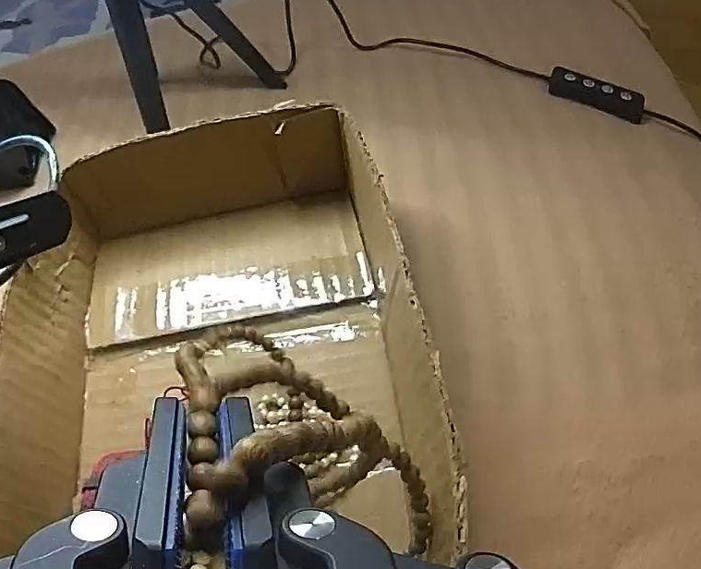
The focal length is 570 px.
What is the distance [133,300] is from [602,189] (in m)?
0.273

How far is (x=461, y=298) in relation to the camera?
0.278m

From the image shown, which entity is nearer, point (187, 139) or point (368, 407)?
point (368, 407)

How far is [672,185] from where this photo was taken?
11.95 inches

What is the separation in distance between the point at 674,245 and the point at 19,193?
0.440 metres

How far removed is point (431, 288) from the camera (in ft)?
0.928

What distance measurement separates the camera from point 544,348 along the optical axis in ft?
0.845

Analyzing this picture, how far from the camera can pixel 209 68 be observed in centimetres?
42.0

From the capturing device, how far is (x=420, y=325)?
0.202m

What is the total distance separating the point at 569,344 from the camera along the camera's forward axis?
0.843 feet

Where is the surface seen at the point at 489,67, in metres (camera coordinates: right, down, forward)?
(0.105, -0.150, 0.378)

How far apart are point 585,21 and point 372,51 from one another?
186 millimetres

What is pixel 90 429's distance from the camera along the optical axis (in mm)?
249

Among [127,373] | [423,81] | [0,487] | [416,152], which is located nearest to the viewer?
[0,487]

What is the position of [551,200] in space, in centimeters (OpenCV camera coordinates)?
(11.6, -4.5, 30.6)

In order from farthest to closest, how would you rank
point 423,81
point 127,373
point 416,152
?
point 423,81 → point 416,152 → point 127,373

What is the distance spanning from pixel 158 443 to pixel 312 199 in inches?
9.20

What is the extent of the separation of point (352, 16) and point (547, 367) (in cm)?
32.9

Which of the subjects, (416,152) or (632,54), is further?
(632,54)

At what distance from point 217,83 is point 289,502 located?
0.380 metres

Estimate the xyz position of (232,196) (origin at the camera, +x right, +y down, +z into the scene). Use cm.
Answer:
(-6.5, -4.9, 31.0)

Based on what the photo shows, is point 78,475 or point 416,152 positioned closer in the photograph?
point 78,475

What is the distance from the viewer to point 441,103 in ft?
1.183
